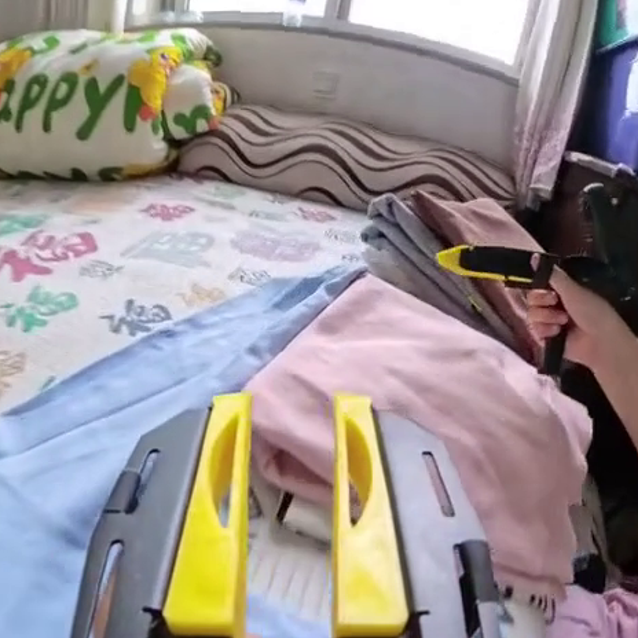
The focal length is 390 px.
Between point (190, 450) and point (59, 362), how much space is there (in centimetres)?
37.2

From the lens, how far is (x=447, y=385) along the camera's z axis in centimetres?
35.7

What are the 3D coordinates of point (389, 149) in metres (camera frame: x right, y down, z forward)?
(0.203, -0.485, 1.051)

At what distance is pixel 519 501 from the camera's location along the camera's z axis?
0.290 m

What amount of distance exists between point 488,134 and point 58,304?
1273mm

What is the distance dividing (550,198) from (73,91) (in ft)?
4.249

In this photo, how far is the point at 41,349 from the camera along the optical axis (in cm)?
37.1

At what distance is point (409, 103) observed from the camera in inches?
46.54

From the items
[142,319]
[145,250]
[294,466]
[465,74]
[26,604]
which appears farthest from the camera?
[465,74]

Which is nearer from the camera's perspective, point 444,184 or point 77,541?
point 77,541

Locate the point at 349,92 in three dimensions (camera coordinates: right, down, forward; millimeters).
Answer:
(114, -775, 1218)

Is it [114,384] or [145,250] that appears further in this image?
[145,250]

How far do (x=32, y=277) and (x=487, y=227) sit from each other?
74.3cm

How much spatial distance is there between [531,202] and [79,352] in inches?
46.43

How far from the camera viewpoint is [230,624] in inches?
1.97

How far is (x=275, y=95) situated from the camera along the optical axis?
126.4 cm

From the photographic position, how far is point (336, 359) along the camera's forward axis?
37.3 centimetres

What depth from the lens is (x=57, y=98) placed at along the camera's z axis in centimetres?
80.6

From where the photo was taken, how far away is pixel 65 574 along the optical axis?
18.3 cm

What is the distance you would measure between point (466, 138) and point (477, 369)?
1.058 m

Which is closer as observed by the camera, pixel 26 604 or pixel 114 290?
pixel 26 604

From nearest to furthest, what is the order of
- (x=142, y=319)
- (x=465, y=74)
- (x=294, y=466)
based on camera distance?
(x=294, y=466) < (x=142, y=319) < (x=465, y=74)

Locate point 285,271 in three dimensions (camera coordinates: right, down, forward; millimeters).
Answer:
(-54, -78, 633)
